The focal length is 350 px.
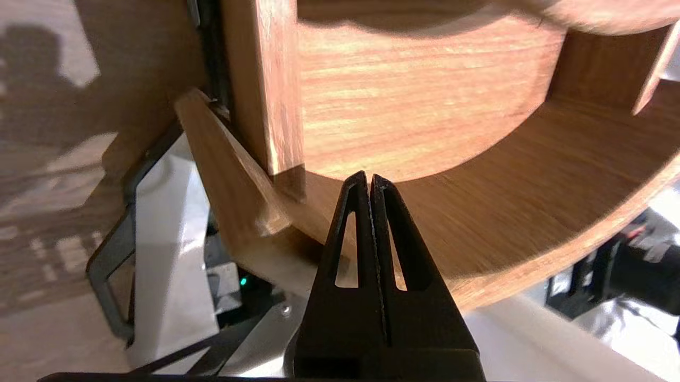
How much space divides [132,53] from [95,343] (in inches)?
24.78

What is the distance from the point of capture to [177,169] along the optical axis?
42.0 centimetres

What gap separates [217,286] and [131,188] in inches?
8.70

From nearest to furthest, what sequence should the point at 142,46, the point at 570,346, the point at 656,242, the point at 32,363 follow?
the point at 570,346, the point at 656,242, the point at 142,46, the point at 32,363

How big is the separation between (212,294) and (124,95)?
369 mm

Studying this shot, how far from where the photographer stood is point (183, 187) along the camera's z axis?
43.1cm

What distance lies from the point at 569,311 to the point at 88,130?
2.669 ft

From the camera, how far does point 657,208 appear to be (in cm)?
51.0

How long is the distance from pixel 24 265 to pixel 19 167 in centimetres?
19.3

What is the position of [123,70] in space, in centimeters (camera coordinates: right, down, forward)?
(-36.1, -20.4, 57.0)

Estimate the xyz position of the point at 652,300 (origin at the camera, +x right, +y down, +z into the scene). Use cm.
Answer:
(38.9, 13.4, 43.2)

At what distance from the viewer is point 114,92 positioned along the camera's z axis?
0.578 m

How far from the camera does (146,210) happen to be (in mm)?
433

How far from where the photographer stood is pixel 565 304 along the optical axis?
48.4cm

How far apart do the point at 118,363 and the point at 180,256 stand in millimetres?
553

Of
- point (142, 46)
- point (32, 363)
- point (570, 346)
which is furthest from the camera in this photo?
point (32, 363)

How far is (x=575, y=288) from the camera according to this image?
1.555ft

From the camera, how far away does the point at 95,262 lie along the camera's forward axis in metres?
0.447

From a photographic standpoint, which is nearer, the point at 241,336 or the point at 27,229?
the point at 241,336

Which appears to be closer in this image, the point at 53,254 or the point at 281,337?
the point at 281,337

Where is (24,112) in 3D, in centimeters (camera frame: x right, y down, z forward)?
(-49.8, -12.7, 54.0)

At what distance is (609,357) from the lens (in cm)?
24.2
